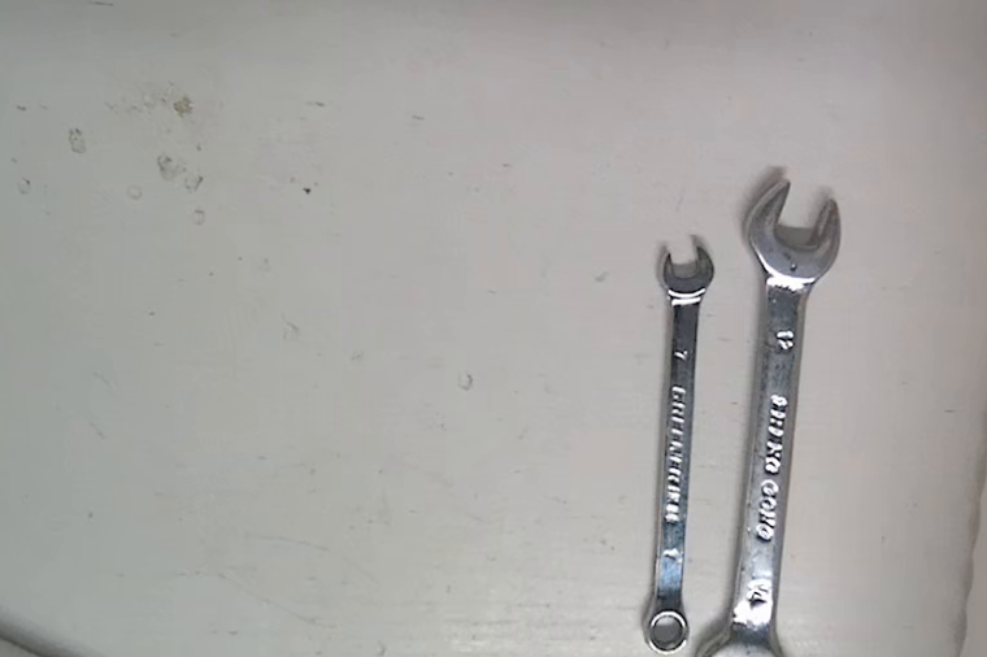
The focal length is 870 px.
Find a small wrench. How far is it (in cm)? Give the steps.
Location: (679, 277)
Edges: (670, 652), (686, 264)
Apparent span = √((686 − 670)² + (652 − 264)²) = 388 px
Real span ≈ 10.8 cm
Depth = focal length × real span ÷ apparent span = 870 × 10.8 ÷ 388 = 24.2 cm
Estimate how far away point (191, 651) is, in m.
0.243
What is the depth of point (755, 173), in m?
0.243
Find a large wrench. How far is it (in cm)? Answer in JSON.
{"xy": [740, 655], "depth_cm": 26.0}
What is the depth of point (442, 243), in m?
0.236
